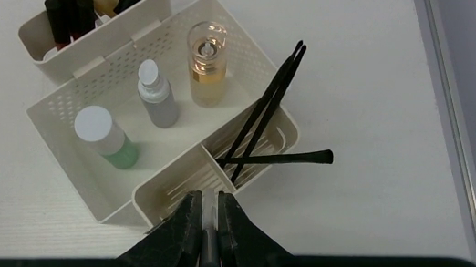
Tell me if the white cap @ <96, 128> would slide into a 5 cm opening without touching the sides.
yes

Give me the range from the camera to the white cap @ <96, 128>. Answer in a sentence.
In camera coordinates, the white cap @ <96, 128> has a depth of 277 mm.

